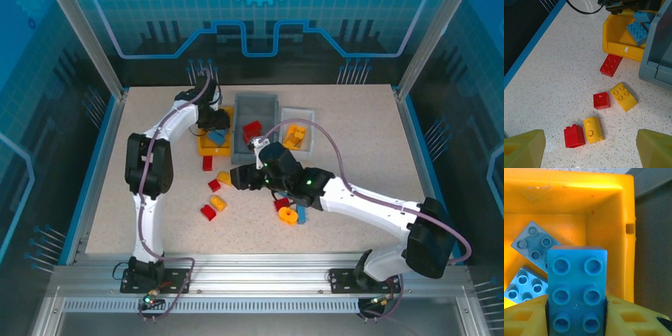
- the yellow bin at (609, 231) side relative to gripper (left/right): Right.
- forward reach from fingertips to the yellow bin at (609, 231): 3 centimeters.
